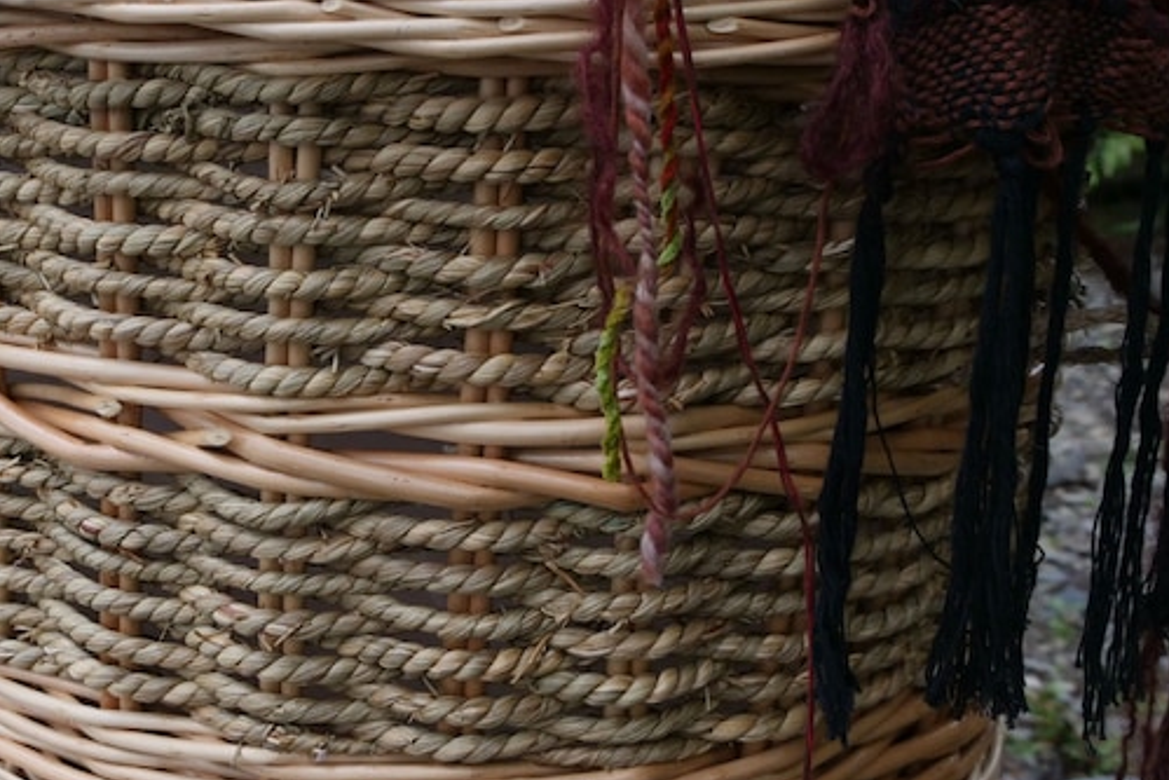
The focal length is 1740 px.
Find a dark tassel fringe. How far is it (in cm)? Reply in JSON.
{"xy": [994, 469], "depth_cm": 58.8}
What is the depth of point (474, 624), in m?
0.607
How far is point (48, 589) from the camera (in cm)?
67.8
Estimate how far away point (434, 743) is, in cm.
62.3
